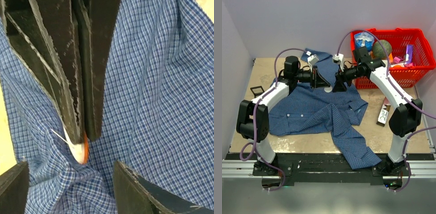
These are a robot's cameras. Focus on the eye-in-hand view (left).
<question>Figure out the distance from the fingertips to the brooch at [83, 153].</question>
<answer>1.4 centimeters</answer>
